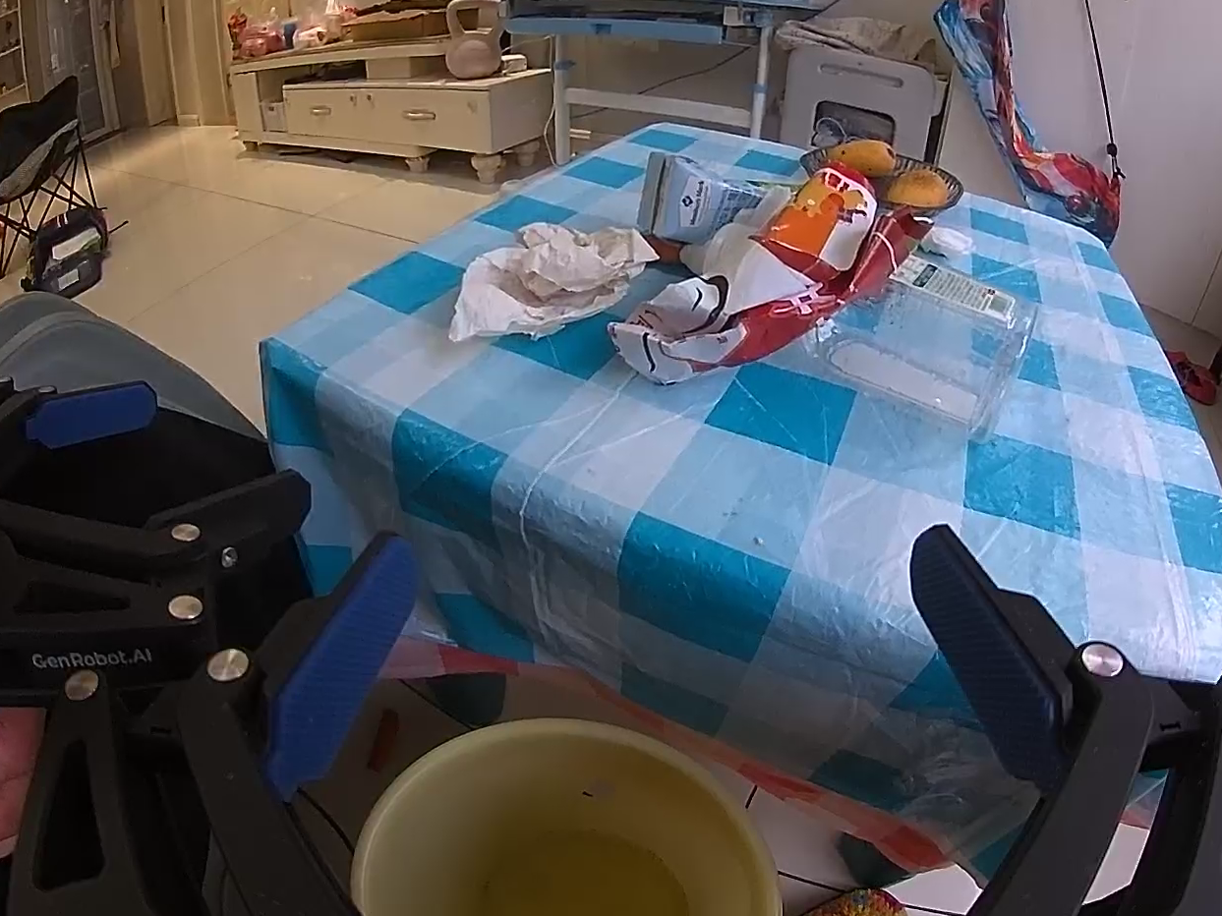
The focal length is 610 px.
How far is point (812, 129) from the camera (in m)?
1.322
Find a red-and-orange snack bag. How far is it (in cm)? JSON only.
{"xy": [791, 279], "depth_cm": 21.9}
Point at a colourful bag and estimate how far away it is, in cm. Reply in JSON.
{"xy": [1018, 122], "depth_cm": 104.7}
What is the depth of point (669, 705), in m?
0.265
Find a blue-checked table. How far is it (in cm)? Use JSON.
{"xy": [762, 496], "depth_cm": 20.9}
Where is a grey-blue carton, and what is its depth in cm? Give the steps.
Location: (688, 200)
Opposite edges: (642, 190), (739, 212)
Span in the image = sqrt((739 - 642)^2 + (212 - 190)^2) = 99 px
Physical span: about 5.5 cm
Depth = focal length * physical span / span in the image = 610 * 5.5 / 99 = 33.9 cm
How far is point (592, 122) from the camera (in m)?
1.789
